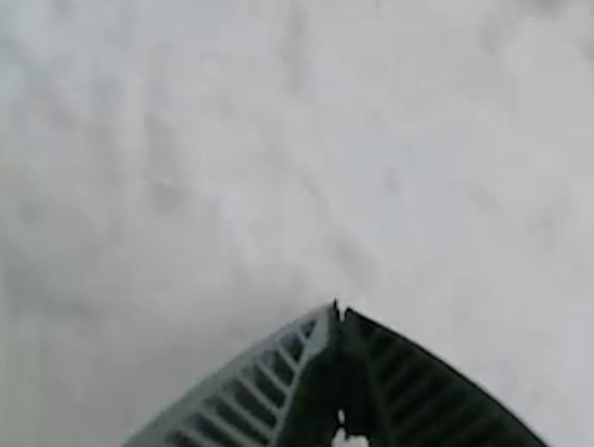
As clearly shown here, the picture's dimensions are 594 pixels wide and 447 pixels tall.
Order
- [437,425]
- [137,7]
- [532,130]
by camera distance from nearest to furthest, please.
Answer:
[437,425] < [532,130] < [137,7]

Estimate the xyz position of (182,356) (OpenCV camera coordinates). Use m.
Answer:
(-0.021, 0.024, 0.148)

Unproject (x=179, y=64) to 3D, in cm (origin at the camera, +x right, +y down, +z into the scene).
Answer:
(-2.2, -3.0, 15.1)

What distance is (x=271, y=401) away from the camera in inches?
4.22

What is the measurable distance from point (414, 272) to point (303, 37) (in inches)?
1.88

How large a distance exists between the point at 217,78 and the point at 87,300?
4.8cm

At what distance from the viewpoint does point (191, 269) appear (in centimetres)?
14.8

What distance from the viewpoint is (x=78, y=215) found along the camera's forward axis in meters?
0.155

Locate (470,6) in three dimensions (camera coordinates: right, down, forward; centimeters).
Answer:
(3.0, -3.8, 13.5)

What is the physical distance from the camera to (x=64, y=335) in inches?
6.09

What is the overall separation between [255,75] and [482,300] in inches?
2.29

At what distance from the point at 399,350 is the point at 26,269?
0.261 ft

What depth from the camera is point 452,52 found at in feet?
0.445

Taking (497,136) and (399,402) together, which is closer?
(399,402)

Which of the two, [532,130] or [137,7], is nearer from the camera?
[532,130]

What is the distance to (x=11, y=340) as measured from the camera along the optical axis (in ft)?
0.519

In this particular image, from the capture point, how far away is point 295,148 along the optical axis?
0.143m

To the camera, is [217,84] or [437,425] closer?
[437,425]

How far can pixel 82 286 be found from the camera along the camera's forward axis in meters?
0.154

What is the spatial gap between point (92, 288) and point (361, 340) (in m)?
0.059

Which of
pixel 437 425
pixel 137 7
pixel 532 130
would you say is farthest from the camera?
pixel 137 7

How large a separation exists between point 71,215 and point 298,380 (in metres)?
0.067

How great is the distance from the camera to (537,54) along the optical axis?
13.2cm
